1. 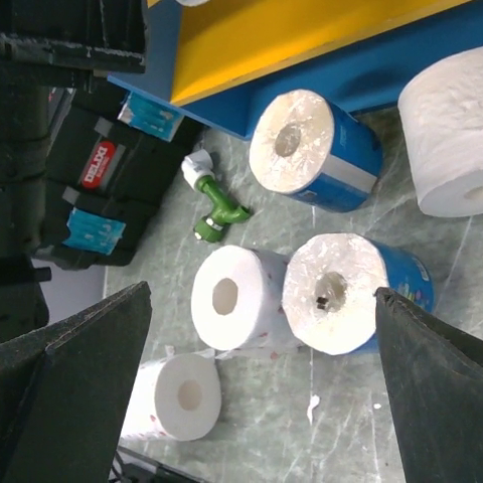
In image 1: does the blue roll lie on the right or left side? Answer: right
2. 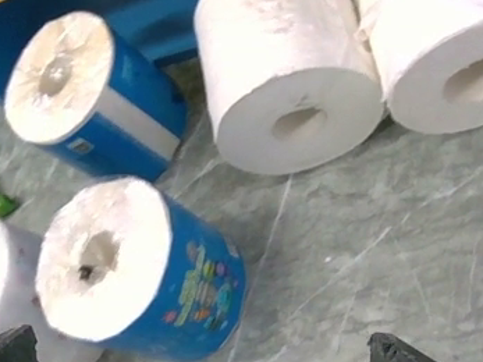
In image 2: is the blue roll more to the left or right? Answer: left
